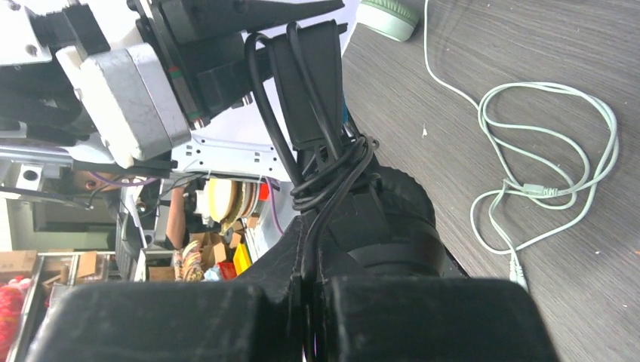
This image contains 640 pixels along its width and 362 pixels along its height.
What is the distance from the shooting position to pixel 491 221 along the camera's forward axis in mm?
396

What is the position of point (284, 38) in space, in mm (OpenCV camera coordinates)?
(-19, -88, 194)

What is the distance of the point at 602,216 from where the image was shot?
317mm

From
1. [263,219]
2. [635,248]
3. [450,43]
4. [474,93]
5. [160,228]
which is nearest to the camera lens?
[635,248]

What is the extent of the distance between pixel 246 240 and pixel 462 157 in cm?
86.3

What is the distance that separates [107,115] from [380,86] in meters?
0.53

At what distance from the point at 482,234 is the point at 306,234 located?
377 millimetres

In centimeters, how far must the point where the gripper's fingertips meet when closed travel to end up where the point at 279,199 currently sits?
80.9

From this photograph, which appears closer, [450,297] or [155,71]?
[450,297]

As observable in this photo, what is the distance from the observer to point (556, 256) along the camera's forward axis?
1.141 feet

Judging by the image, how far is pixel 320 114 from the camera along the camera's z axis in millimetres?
188

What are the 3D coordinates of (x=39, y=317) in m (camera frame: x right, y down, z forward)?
(-2.682, 1.290, 3.135)

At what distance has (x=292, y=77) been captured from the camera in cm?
19.2

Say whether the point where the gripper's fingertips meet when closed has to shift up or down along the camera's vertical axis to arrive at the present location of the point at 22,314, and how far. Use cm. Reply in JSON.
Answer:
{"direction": "down", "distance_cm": 121.0}

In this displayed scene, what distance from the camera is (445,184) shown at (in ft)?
1.56

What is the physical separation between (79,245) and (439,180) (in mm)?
4321

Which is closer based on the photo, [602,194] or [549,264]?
[602,194]

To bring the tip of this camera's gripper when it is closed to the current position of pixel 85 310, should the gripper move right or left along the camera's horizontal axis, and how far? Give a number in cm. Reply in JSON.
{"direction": "left", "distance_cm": 2.0}

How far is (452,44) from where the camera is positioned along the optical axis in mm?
485

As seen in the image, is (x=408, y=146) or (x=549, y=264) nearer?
(x=549, y=264)

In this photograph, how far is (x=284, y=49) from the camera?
0.19m

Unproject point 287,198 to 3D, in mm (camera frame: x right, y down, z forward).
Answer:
(-80, 38, 907)

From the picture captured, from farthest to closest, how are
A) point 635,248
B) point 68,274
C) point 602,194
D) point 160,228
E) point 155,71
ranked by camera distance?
1. point 68,274
2. point 160,228
3. point 602,194
4. point 635,248
5. point 155,71

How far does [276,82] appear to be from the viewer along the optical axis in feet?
0.63

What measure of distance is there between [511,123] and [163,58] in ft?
1.30

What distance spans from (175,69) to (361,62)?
0.56 m

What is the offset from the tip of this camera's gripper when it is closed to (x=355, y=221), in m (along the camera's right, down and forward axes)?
(0.028, 0.005, 0.059)
